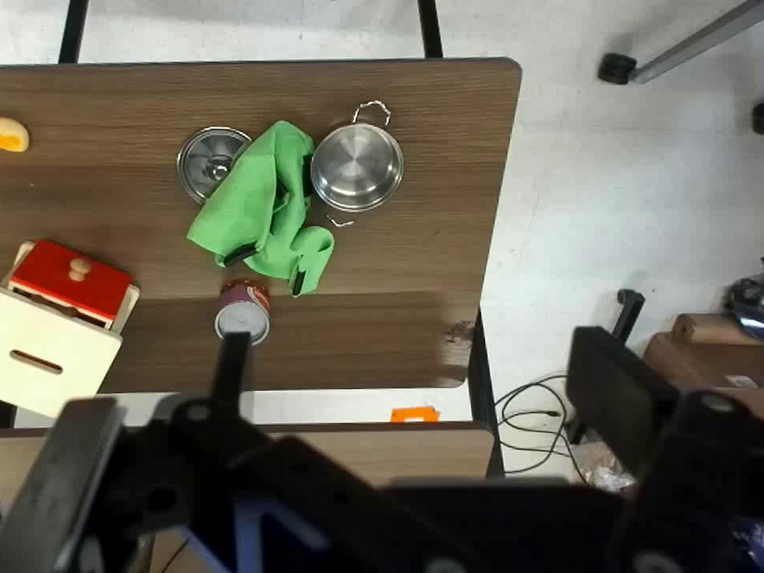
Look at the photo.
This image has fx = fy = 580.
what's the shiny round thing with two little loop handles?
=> a metal pot
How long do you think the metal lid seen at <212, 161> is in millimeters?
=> Looks like 84 mm.
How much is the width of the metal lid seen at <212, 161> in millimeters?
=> 56 mm
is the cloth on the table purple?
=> no, the cloth on the table is green.
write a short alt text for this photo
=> a robot's view looking down at a wooden table with a cloth, some toy kitchenware and a few other items on it.
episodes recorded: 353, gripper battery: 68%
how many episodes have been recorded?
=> 353 episodes have been recorded.
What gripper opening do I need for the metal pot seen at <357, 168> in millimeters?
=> Somewhere near 101 mm.
